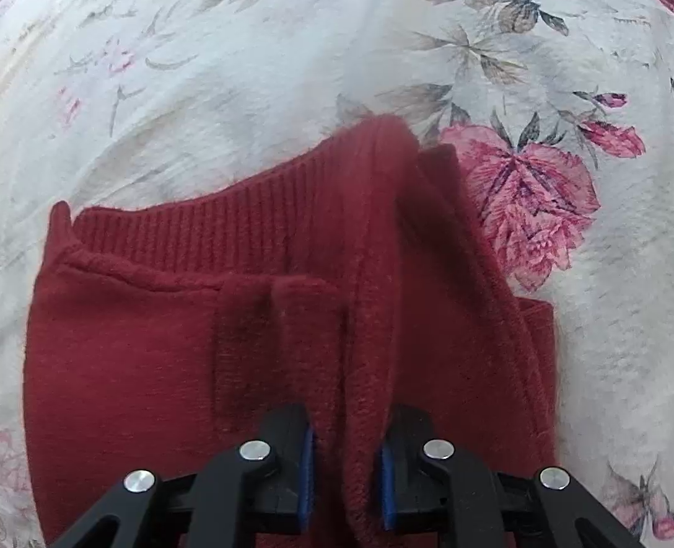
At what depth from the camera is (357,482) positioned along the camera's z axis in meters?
0.083

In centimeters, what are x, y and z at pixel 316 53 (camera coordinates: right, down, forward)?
(-1.4, -14.8, 22.3)

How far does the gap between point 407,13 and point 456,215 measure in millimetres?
164

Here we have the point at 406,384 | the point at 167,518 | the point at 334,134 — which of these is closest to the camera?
the point at 167,518

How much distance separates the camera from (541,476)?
6.3cm

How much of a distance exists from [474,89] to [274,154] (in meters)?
0.120

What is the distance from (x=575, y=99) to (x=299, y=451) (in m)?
0.217

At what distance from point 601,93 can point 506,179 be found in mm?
91

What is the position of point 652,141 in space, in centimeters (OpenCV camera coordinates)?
(17.6, -7.5, 14.7)

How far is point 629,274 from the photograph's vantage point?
139mm

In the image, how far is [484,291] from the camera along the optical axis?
0.454ft

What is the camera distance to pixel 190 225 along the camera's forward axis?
17.9 cm

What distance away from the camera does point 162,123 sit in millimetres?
243

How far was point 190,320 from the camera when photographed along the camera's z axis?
146 mm

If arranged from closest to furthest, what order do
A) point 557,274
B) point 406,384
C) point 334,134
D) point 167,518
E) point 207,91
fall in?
point 167,518 → point 406,384 → point 557,274 → point 334,134 → point 207,91

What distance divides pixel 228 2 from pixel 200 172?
0.627 ft

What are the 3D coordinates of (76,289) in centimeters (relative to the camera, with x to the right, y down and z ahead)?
(-12.7, 0.7, 15.3)

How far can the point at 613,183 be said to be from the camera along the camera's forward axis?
0.493 ft

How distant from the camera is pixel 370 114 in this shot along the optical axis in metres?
0.198

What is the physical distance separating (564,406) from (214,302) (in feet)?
0.507

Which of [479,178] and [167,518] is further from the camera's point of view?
[479,178]

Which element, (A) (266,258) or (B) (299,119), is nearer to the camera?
(A) (266,258)

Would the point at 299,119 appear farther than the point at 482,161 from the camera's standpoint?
Yes
